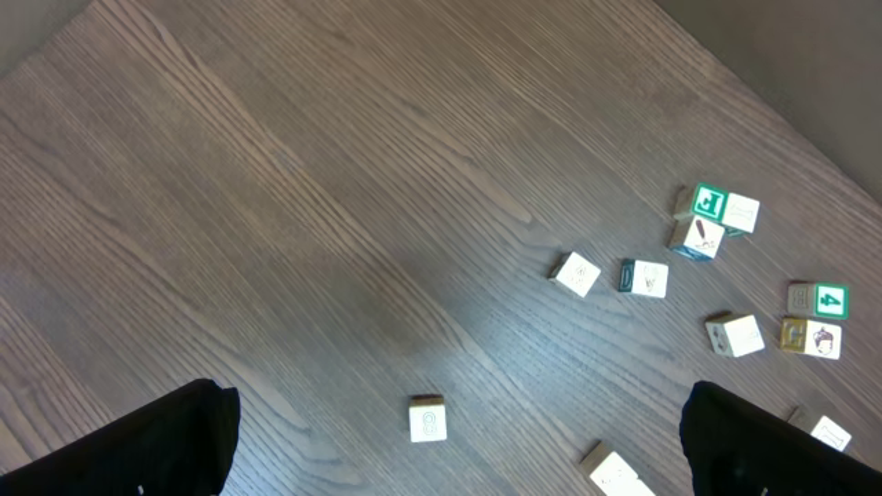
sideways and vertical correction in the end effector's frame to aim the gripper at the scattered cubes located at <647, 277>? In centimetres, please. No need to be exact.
right: 18 cm, down: 13 cm

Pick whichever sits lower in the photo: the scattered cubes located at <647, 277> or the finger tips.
the finger tips

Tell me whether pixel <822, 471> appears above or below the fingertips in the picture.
below

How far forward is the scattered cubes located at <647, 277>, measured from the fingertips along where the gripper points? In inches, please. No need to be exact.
11 in

